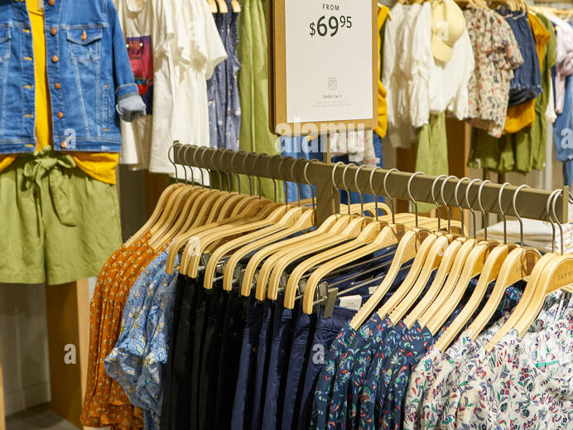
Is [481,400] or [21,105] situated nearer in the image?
[481,400]

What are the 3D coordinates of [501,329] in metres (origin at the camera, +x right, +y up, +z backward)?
(0.34, -0.18, -1.21)

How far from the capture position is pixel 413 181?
1.48m

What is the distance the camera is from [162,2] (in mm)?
2972

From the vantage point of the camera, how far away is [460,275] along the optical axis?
1330 mm

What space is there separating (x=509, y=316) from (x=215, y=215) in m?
0.75

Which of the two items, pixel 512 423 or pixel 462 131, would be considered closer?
pixel 512 423

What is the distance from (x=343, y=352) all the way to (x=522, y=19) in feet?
12.9

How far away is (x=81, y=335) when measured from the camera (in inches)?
131

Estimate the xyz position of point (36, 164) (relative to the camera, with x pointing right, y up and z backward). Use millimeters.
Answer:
(-894, 183, -2790)

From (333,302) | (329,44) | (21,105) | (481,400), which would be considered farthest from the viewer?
(21,105)

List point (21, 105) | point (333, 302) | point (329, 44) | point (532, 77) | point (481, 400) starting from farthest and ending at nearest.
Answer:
point (532, 77)
point (21, 105)
point (329, 44)
point (333, 302)
point (481, 400)

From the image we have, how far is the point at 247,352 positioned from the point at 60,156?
5.51 ft

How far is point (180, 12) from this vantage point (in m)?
2.98

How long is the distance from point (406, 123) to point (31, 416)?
237 cm

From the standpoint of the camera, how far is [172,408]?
1534 millimetres

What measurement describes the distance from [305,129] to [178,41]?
1.50 metres

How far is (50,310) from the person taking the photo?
3.49 m

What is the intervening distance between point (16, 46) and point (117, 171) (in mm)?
1102

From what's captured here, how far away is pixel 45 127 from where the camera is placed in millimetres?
2762

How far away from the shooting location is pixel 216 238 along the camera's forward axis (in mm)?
1562

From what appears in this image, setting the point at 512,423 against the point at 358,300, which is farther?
the point at 358,300

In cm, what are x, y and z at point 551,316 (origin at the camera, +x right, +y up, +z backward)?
(44, -17, -125)
